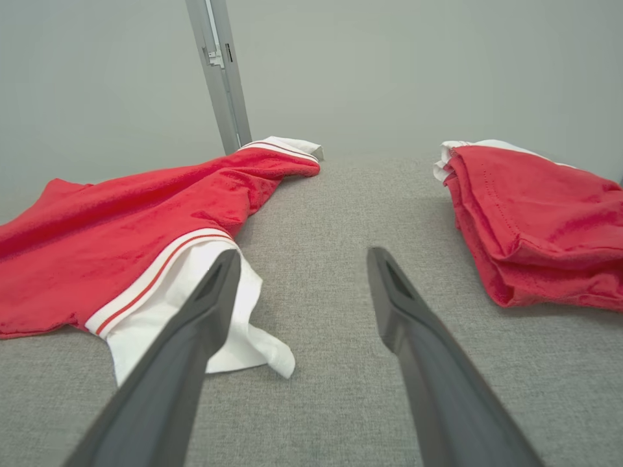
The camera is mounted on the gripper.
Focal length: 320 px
Q: Quick one: depth of the sleeve at <169, 292>?
A: ~22.3 centimetres
Q: What's the distance from my viewpoint to the surface at <509, 205>?
A: ~23.7 centimetres
Q: Give me the range from the camera to the surface at <430, 59>.
A: ~67.2 centimetres
Q: What's the depth to the surface at <507, 281>?
A: ~20.5 centimetres
Q: Is the surface at <76, 414> nearer to the point the photo was taken from than the surface at <435, 344>? True or false?
A: False
Q: What's the length of the vector from the sleeve at <169, 292> to the surface at <313, 321>?
A: ~10.4 centimetres
